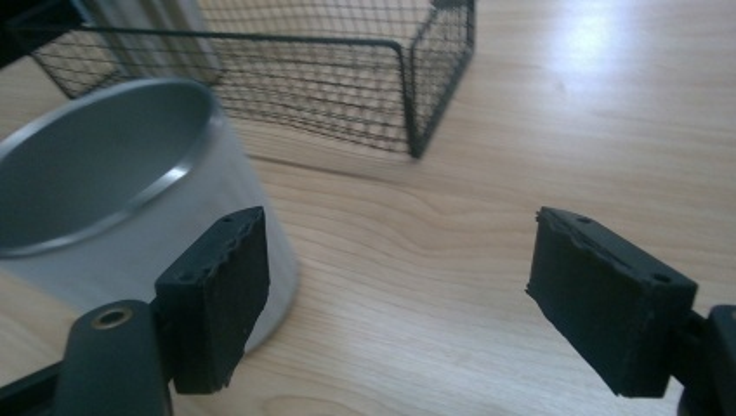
Could you estimate how much farther the spot at x=134, y=25 is from the camera than the spot at x=273, y=279? (in millimetres) 133
please estimate depth for the mug at x=113, y=174
(in millimetres) 168
Looking at this photo, what's the depth of the spot at x=21, y=106? (in millimetres) 408
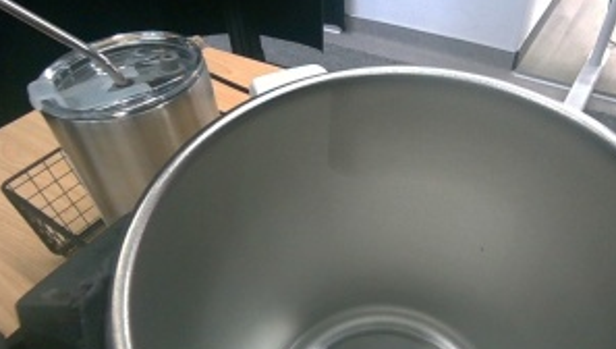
Could you estimate how much farther the lidded steel tumbler at x=127, y=109 is from the camera than the open steel cup at x=432, y=256? (in millimetres) 120
please estimate depth for the spot at x=467, y=188
(in millimetres) 96
Looking at this photo, what's the depth of the spot at x=320, y=179? (in millimetres) 99
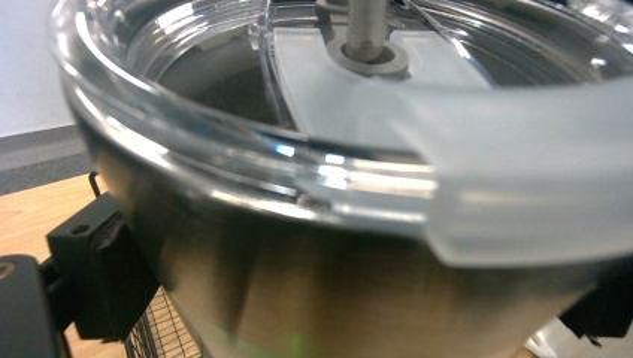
Could you estimate how much farther the spot at x=35, y=88 is from the camera than the spot at x=88, y=187? (in millimetres) 1022
please estimate depth for the spot at x=70, y=134
(in millimetres) 1594
Looking at this photo, what's the depth of the spot at x=27, y=115? (in millimetres) 1443
